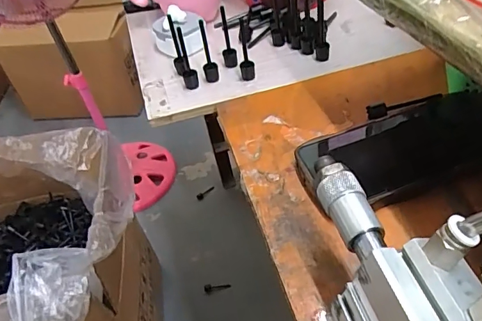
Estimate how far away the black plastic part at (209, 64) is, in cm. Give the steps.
Endpoints: (202, 19), (213, 83)
Actual size: about 6.4 cm
Size in pixels = sqrt((213 - 202)^2 + (83 - 19)^2) = 65 px
Focal length: about 440 px
Depth = focal length * actual size / size in pixels = 440 * 6.4 / 65 = 43.3 cm
